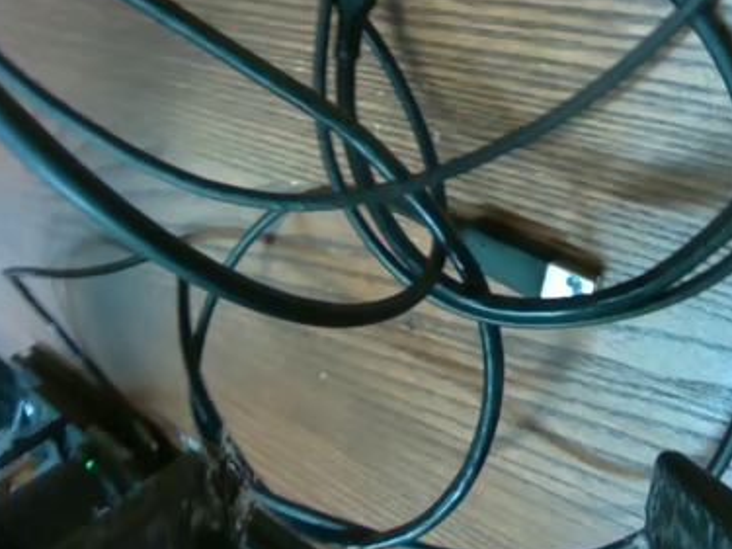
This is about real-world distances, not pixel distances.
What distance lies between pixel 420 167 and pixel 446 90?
0.025 m

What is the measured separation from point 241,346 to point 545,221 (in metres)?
0.180

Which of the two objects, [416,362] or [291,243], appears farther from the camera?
[291,243]

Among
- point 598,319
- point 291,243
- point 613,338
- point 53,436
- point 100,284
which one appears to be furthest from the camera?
point 53,436

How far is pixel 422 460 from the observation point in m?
0.240

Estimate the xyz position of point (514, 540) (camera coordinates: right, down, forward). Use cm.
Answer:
(5.3, 9.4, 22.2)

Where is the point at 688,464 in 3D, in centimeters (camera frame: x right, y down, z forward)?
(4.4, 2.6, 8.1)

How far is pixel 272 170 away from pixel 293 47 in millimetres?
48

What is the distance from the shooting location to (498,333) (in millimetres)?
171

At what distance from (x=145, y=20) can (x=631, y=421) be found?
22.3cm

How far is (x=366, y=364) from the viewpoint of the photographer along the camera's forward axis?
0.789 feet

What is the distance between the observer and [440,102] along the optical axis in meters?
0.169

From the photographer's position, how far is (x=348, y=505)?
29.3 cm

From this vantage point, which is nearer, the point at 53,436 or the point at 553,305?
the point at 553,305

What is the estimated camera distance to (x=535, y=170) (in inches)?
6.16

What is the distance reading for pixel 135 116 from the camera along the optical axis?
28.2cm

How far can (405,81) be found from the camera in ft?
0.564

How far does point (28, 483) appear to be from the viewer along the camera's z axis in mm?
390

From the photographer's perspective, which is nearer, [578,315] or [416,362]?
[578,315]

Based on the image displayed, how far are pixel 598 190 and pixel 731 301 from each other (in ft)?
0.130

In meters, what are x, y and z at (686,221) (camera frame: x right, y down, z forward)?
(0.072, -0.012, 0.134)

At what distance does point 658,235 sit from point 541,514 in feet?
0.366

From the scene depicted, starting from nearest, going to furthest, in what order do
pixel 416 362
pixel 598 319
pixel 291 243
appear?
pixel 598 319, pixel 416 362, pixel 291 243
